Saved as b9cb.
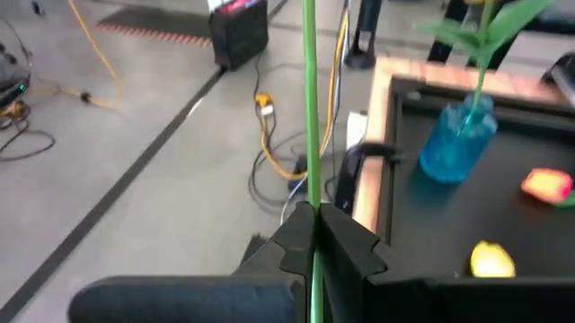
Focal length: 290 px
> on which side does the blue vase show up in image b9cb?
right
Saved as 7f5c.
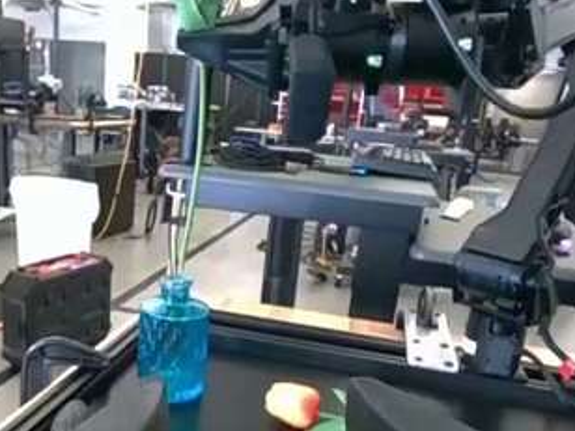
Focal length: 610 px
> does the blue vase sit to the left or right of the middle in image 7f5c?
left
